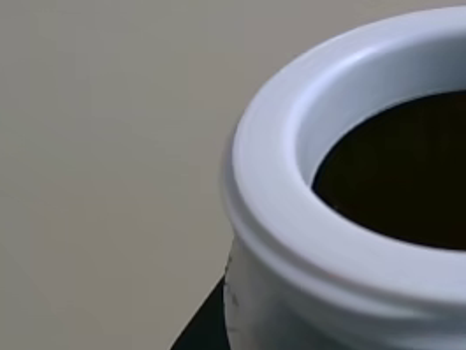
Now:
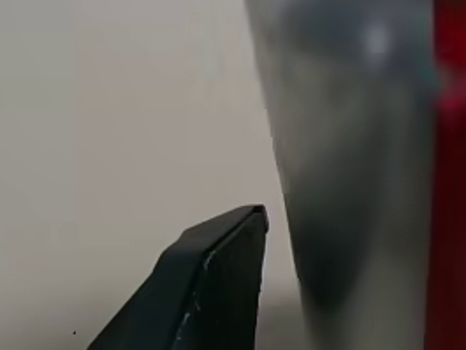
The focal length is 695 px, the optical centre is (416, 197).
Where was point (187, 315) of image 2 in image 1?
on the gripper
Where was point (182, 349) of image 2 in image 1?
on the gripper
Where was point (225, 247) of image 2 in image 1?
on the gripper
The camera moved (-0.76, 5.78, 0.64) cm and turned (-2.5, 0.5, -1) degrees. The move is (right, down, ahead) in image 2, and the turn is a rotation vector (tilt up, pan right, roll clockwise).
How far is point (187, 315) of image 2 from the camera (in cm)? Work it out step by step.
Same point in image 1: it moves with the camera, so can't triangulate
Estimated depth ≈ 9.0 cm
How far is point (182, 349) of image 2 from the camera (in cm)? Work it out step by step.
Same point in image 1: it moves with the camera, so can't triangulate
Estimated depth ≈ 8.7 cm
